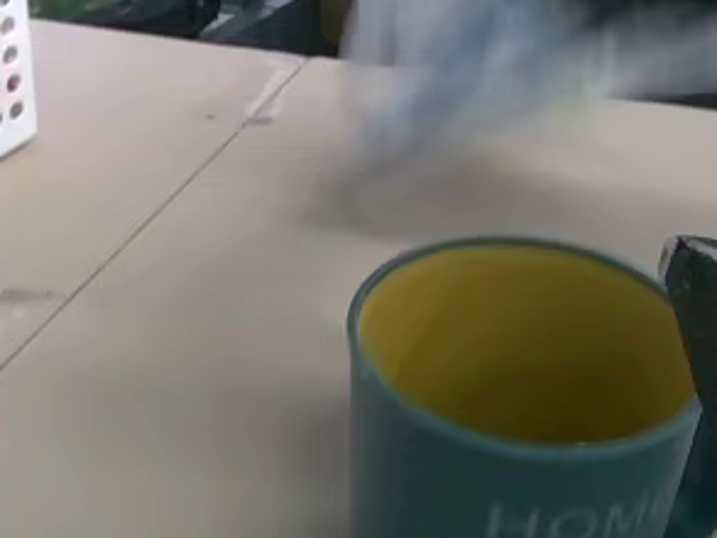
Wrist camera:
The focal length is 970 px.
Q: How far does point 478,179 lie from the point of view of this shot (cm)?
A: About 44.5 centimeters.
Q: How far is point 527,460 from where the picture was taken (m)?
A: About 0.194 meters.
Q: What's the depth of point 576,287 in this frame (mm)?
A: About 242 millimeters.
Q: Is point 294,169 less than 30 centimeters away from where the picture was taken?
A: No.
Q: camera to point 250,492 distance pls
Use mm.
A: About 286 millimeters.
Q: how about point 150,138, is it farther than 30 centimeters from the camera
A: Yes.
